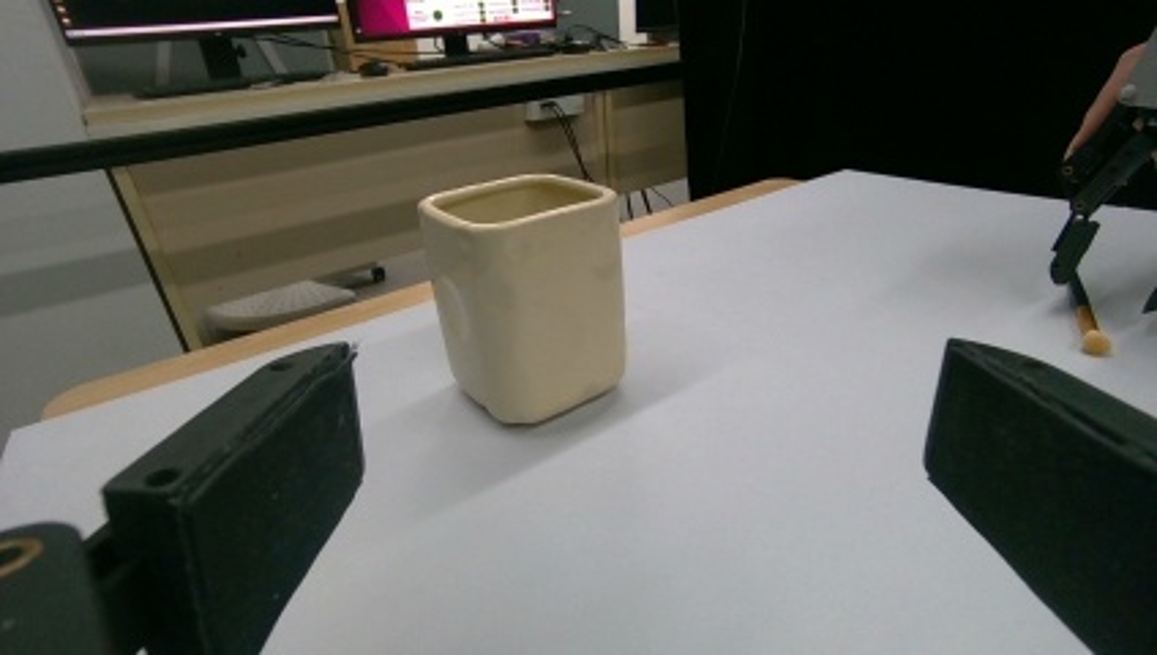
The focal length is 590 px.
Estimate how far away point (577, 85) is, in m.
1.297
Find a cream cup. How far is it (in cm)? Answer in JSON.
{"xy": [528, 293], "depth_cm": 26.4}
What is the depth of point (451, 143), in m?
1.498
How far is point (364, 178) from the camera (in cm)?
140.6
